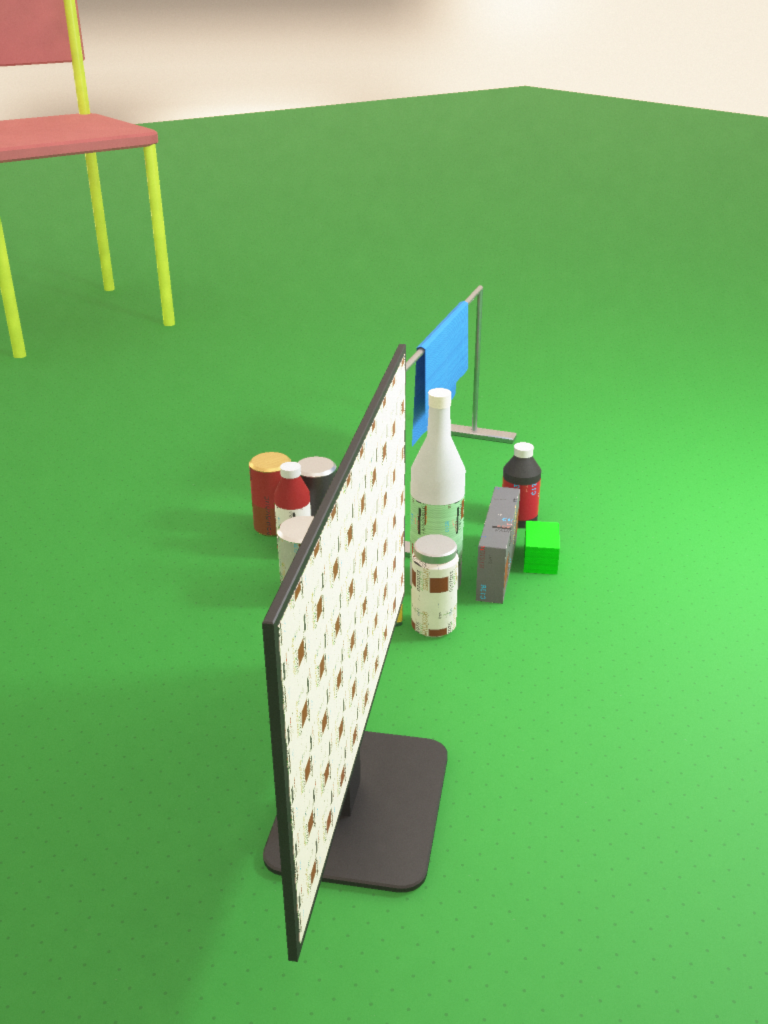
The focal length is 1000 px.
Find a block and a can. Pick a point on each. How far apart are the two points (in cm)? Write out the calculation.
Block: pixel (541, 547), depth ≈ 148.6 cm
Can: pixel (265, 490), depth ≈ 156.5 cm
Difference in the image plane ≈ 42.6 cm
Depth difference = 156.5 - 148.6 = 7.9 cm
Distance = √(difference in the image plane² + depth difference²) = √(42.6² + 7.9²) = 43.3 cm
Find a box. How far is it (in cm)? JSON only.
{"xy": [497, 545], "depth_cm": 140.2}
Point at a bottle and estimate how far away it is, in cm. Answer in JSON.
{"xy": [438, 481], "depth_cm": 136.8}
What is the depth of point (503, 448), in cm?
189.1
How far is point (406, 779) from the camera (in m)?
1.120
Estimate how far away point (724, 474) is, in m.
1.792
